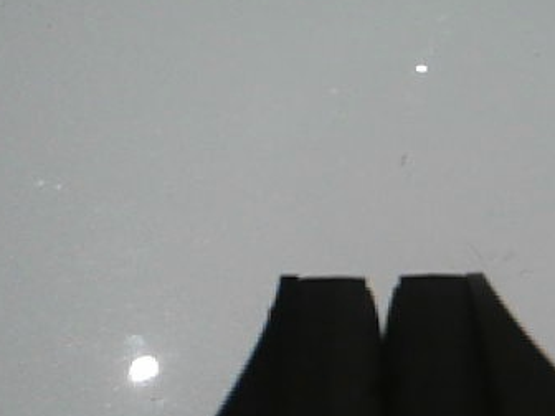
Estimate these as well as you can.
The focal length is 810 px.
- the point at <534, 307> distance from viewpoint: 282 mm
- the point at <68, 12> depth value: 430 mm
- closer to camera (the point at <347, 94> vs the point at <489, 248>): The point at <489, 248>
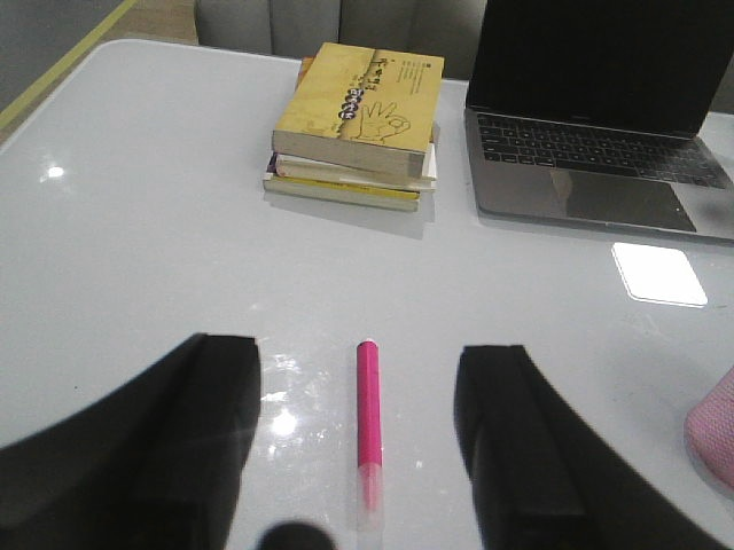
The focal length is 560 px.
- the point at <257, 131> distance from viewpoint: 628 mm
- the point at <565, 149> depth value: 656 mm
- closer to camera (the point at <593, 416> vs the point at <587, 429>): The point at <587, 429>
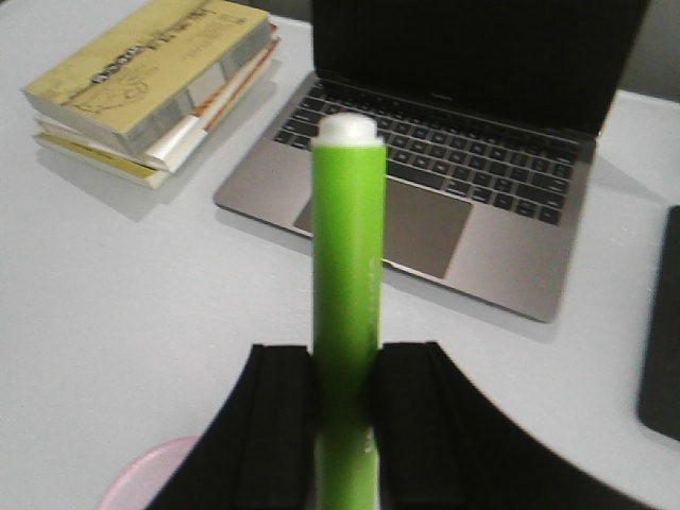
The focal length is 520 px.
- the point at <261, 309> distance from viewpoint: 412 mm
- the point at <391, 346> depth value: 113 mm
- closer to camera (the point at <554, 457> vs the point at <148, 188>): The point at <554, 457>
